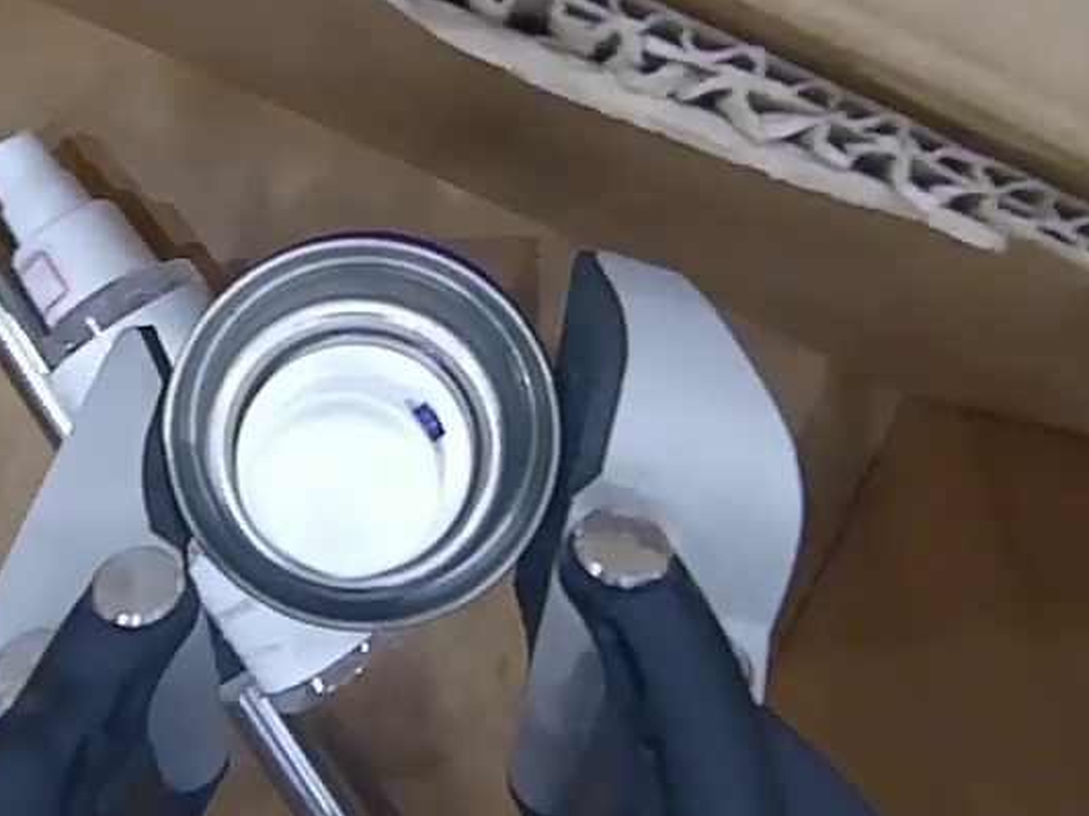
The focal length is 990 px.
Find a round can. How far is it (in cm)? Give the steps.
Location: (359, 406)
Opposite edges: (325, 239), (400, 626)
Apparent size = sqrt((400 - 325)^2 + (626 - 239)^2) = 394 px
Real size: about 4.0 cm
Distance from the camera = focal length * real size / apparent size = 990 * 4.0 / 394 = 10.1 cm
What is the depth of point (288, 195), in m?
0.248
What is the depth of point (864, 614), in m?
0.217
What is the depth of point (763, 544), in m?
0.092
